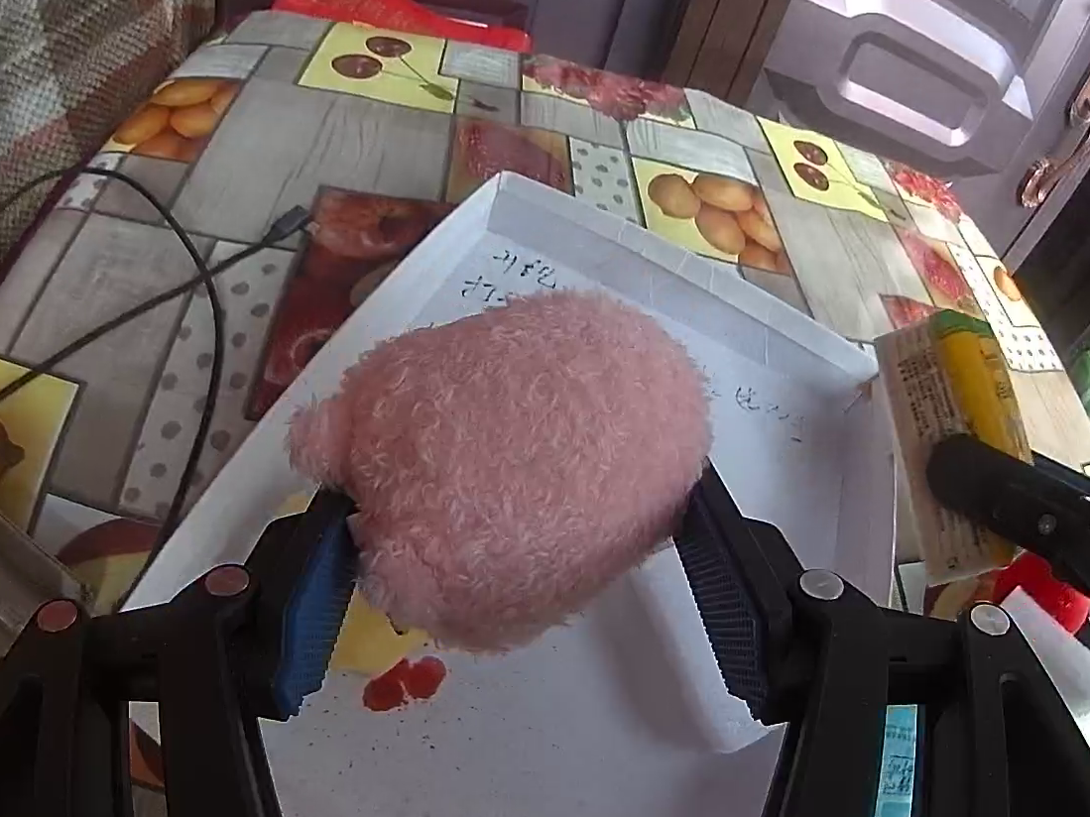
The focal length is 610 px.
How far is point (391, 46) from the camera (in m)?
0.472
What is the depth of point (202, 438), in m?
0.233
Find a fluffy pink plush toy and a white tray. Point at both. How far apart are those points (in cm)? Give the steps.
Fluffy pink plush toy: at (520, 451), depth ≈ 9.3 cm
White tray: at (569, 796), depth ≈ 16.9 cm
Offset across the image ≈ 15.1 cm
Depth offset = 16.9 - 9.3 = 7.6 cm
Straight-line distance = √(offset across the image² + depth offset²) = √(15.1² + 7.6²) = 16.9 cm
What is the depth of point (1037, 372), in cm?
42.3
